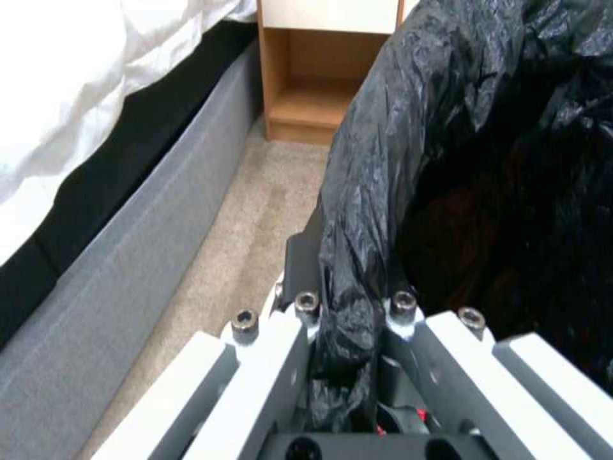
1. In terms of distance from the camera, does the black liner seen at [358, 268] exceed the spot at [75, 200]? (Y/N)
N
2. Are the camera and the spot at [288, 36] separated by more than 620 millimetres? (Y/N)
Y
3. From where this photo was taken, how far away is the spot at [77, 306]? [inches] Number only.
17.8
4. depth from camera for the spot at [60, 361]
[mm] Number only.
435
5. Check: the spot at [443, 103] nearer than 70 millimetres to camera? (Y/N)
N
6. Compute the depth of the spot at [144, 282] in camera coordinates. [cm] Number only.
58.2
